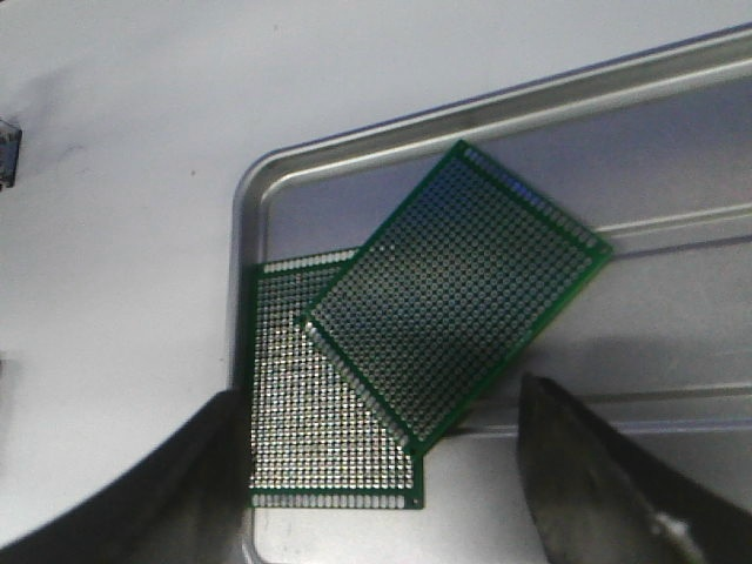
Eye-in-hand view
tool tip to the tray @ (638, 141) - 11.1 centimetres
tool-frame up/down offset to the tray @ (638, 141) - up by 4.6 centimetres
